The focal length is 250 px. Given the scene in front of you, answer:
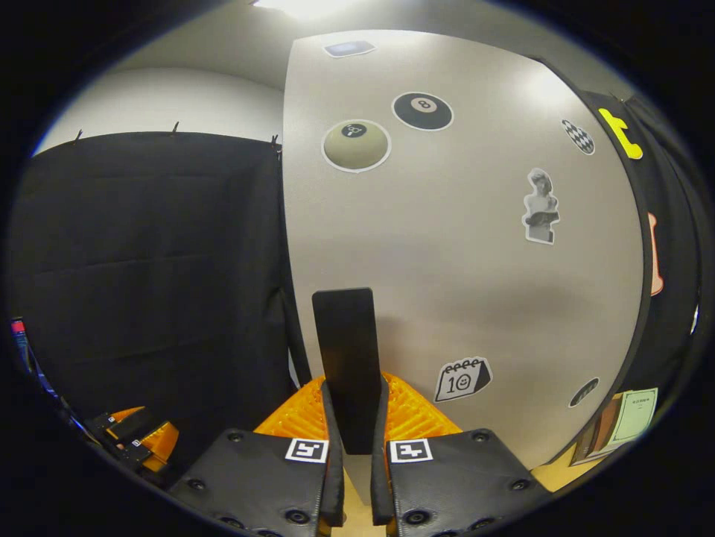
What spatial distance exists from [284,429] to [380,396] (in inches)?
2.10

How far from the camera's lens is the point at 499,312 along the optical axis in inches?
5.51

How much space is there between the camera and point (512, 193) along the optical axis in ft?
0.445

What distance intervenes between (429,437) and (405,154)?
187 millimetres

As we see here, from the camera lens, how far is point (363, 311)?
11.5 cm

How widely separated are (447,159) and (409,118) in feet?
0.173

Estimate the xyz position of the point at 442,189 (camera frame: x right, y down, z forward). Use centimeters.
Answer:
(5.8, -6.1, 14.5)

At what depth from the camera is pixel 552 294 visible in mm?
129

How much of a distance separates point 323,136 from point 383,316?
0.170 meters

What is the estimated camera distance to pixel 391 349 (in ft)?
0.513

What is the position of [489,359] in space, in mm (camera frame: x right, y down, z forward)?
(98, 76, 144)

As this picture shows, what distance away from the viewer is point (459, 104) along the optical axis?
13.9 cm

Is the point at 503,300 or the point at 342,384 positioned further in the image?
the point at 503,300

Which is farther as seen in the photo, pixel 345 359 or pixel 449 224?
pixel 449 224

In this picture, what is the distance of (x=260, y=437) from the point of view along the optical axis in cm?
5.9

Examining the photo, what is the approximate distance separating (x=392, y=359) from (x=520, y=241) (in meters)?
0.132

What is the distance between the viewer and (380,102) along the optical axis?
154mm

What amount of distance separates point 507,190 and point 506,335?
11.8 cm

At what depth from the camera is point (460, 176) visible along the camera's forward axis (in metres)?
0.142

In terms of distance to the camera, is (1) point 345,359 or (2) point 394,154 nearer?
(1) point 345,359

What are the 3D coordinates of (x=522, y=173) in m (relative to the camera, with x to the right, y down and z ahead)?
(0.124, -0.082, 0.133)
